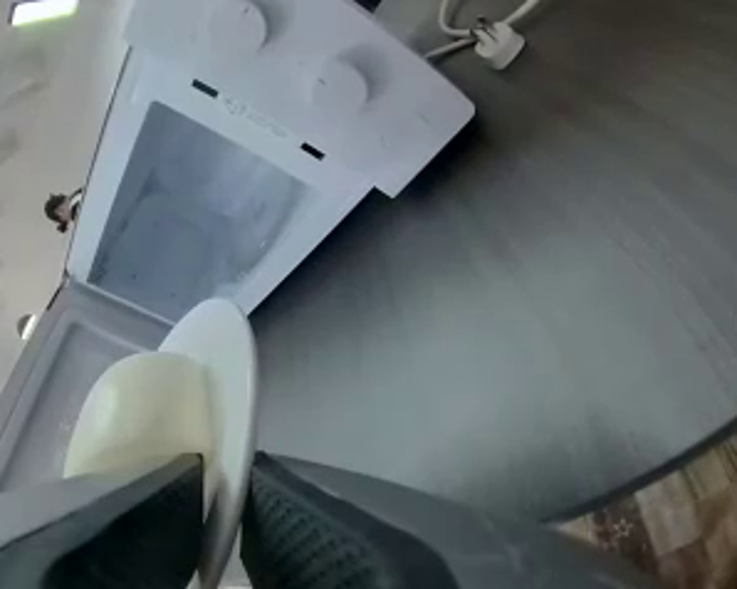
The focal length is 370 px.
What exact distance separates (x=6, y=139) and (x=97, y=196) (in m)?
5.55

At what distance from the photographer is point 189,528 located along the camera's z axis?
90mm

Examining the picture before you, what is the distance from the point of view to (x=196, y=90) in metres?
0.25

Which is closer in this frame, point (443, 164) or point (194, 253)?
point (443, 164)

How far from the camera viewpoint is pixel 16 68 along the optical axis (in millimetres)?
2574

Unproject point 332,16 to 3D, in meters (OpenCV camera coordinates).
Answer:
(-0.010, -0.175, 0.206)

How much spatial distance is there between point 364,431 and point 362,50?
0.25m

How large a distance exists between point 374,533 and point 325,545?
14 mm

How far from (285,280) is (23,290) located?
5856 millimetres

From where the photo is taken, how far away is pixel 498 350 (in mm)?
209

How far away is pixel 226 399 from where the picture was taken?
4.15 inches

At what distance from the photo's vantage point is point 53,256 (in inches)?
164.64

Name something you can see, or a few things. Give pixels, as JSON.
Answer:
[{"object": "plate", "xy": [231, 384]}]

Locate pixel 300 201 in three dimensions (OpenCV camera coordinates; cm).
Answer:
(-6.8, -9.7, 38.3)

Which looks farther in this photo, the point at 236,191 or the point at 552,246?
the point at 236,191

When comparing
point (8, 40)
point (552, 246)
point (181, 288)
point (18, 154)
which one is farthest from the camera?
point (18, 154)

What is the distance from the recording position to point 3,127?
9.558ft

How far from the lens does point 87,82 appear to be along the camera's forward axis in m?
3.40
